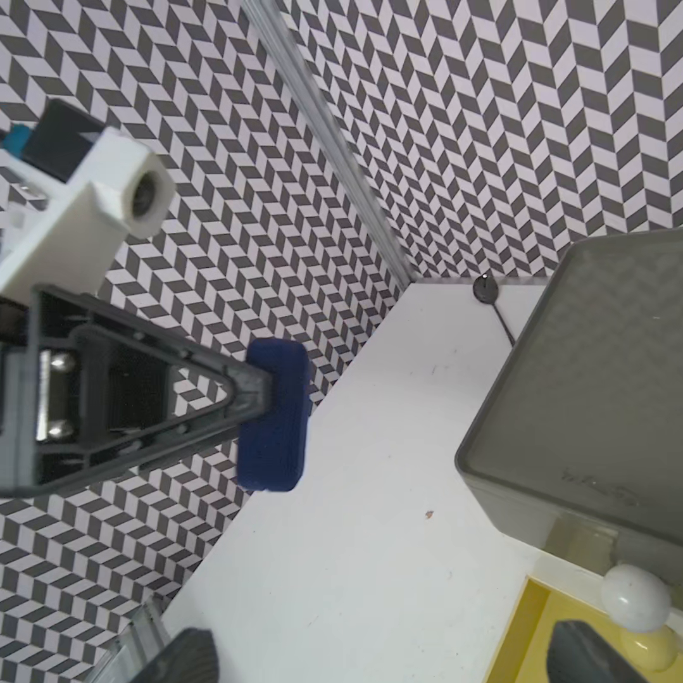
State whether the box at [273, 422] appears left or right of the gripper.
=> left
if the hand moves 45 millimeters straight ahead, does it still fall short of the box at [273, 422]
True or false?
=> true
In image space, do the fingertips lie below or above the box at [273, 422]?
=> below
